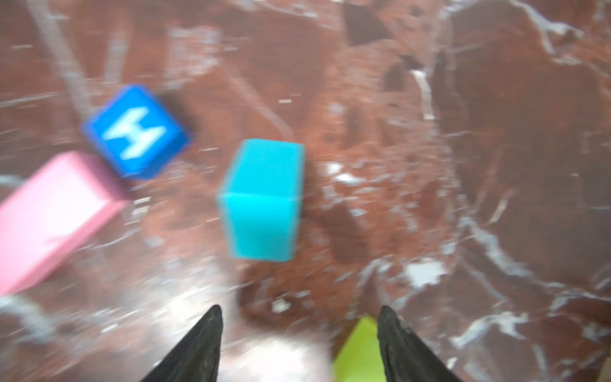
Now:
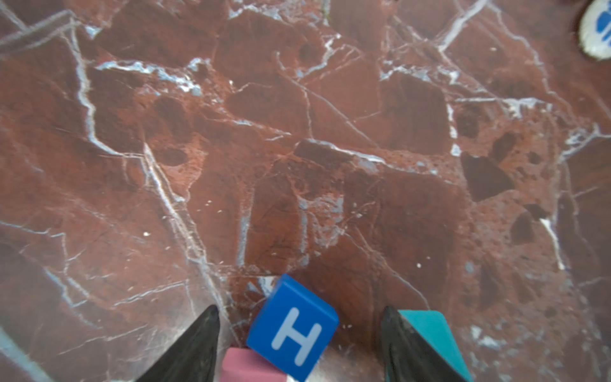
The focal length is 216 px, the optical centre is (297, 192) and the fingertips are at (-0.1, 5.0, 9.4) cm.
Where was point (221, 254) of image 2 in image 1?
[94, 71]
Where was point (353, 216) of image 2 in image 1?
[226, 48]
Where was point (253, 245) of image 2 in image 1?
[129, 66]
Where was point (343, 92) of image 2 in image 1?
out of view
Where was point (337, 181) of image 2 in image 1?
[213, 15]
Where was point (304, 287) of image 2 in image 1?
[159, 101]
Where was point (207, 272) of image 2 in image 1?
[78, 87]
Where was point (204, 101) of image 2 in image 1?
out of view
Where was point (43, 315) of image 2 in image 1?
out of view
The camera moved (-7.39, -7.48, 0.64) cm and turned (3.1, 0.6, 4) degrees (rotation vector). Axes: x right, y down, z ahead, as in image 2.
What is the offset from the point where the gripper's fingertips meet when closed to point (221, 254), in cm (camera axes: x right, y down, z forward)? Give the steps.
In image 1: (94, 71)
Lens distortion: small
With the camera's turn undone = (94, 71) rotated by (-3.1, -0.6, -4) degrees = (88, 99)
Parallax in y = 99 - 254 = -155 px
Pixels from centre = 99 - 192 = -93 px
Depth = (focal length * move down - pixels from centre * move ahead) / parallax = (216 * (-7.48) - (-93) * 0.64) / (-155) = (-1615.68 - (-59.52)) / (-155) = -1556.16 / (-155) = 10.0 cm
Right of the camera: about -3.6 cm
Down from the camera: about 2.7 cm
From the fingertips = (right, down, depth) - fingertips = (-3.6, 2.7, 10.0) - (-0.1, 5.0, 9.4) = (-3.5, -2.3, 0.6) cm
Is that point where the fingertips would close? no
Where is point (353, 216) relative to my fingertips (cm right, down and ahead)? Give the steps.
In image 1: (226, 48)
Lens distortion: small
With the camera's turn undone = (226, 48) rotated by (-3.1, -0.6, -4) degrees = (217, 69)
Parallax in y = 69 - 216 = -147 px
Pixels from centre = 69 - 192 = -123 px
Depth = (focal length * move down - pixels from centre * move ahead) / parallax = (216 * (-7.48) - (-123) * 0.64) / (-147) = (-1615.68 - (-78.72)) / (-147) = -1536.96 / (-147) = 10.5 cm
Right of the camera = (x - centre x) * depth / focal length = (353 - 297) * 10.5 / 216 = 2.7 cm
Down from the camera = (y - centre y) * depth / focal length = (216 - 192) * 10.5 / 216 = 1.2 cm
From the fingertips = (right, down, depth) - fingertips = (2.7, 1.2, 10.5) - (-0.1, 5.0, 9.4) = (2.8, -3.8, 1.1) cm
Is that point where the fingertips would close? no
